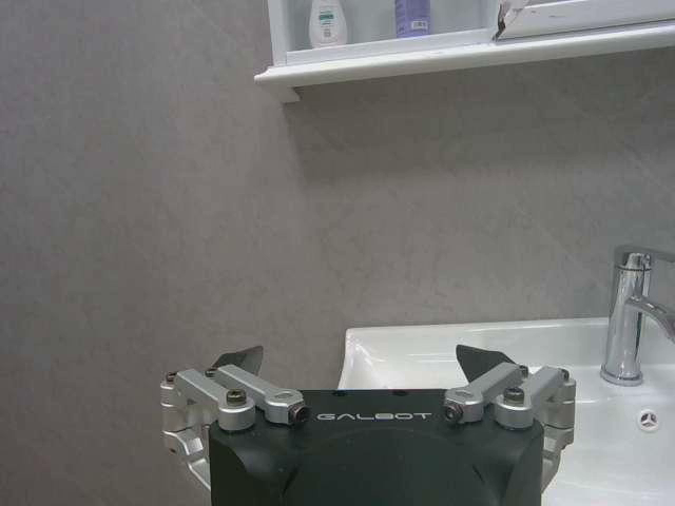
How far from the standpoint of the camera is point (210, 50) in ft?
2.12

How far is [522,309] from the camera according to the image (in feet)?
2.15

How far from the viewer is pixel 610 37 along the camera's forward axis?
0.47 m

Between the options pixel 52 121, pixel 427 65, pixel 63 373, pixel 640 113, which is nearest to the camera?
pixel 427 65

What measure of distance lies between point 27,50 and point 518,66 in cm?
77.8

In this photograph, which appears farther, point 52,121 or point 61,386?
point 61,386

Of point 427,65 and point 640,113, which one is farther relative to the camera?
point 640,113

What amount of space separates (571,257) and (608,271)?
59mm

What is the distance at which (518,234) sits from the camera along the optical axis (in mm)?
634

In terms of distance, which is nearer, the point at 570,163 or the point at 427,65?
the point at 427,65

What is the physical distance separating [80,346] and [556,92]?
2.976 feet

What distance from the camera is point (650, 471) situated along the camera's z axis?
1.730 ft

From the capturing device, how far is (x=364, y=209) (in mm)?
658

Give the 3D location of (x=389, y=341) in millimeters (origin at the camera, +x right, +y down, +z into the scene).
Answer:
(81, 131, 660)

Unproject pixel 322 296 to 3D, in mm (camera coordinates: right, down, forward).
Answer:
(-28, 63, 695)

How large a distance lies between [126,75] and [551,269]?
0.74 metres

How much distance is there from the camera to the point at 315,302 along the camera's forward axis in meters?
0.70

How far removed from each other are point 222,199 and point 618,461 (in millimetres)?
681

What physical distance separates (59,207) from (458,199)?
26.72 inches

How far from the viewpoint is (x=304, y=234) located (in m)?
0.68

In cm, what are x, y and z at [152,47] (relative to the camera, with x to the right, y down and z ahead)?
(-29.7, -33.7, 65.5)

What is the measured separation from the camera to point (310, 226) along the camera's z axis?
0.68m

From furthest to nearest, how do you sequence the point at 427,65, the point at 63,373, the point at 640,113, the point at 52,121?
the point at 63,373 > the point at 52,121 > the point at 640,113 > the point at 427,65
